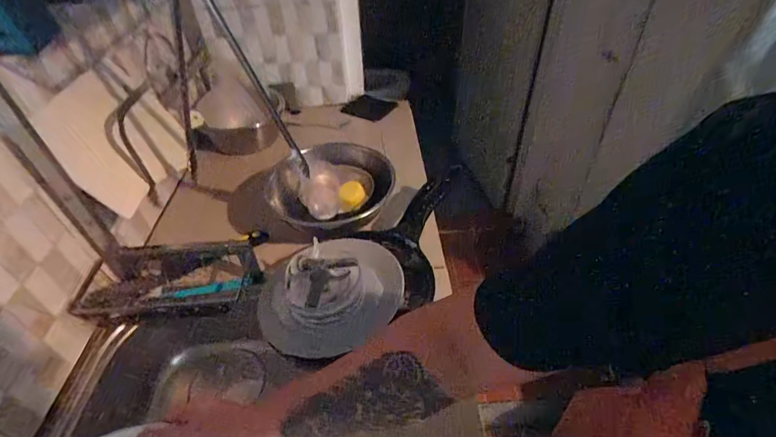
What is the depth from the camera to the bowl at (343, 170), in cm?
75.1
